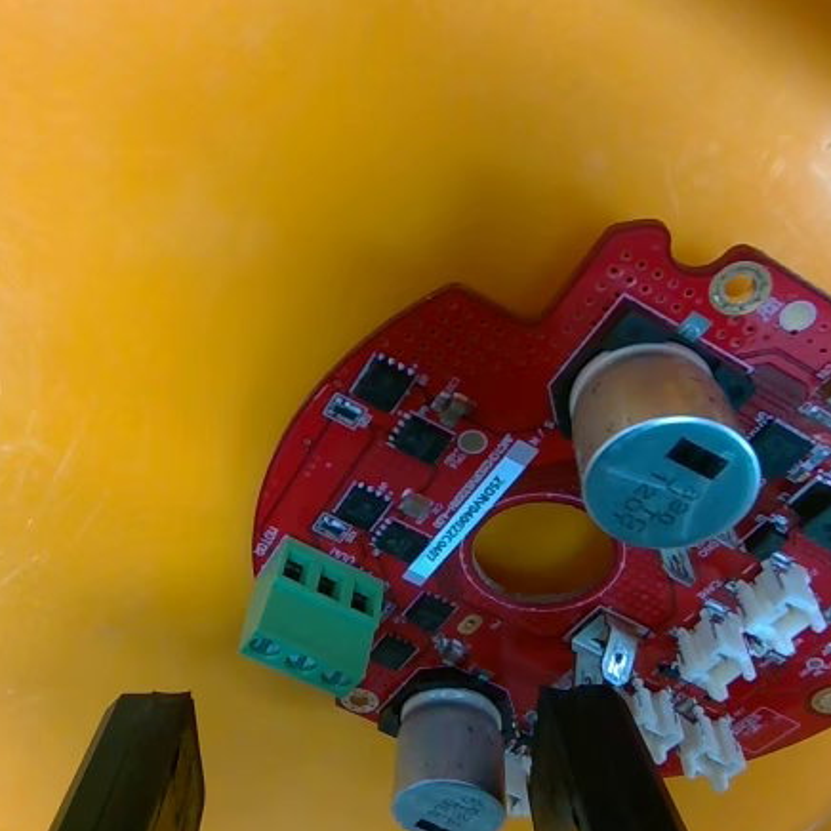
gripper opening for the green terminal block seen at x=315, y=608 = 1.7 centimetres.
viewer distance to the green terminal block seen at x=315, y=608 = 9.6 centimetres.
